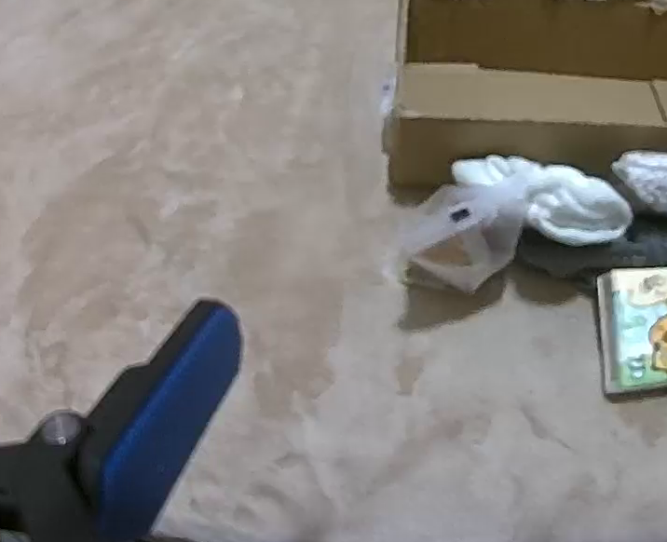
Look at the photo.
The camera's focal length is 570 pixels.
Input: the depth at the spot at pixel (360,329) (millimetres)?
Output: 301 millimetres
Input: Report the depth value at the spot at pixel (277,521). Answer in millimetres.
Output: 268 millimetres
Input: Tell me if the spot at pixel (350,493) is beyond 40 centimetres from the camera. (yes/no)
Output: no
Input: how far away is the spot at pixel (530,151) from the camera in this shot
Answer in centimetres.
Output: 29.3 centimetres
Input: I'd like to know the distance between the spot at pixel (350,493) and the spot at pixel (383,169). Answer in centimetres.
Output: 19.2 centimetres
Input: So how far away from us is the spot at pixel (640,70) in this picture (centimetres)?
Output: 35.8 centimetres
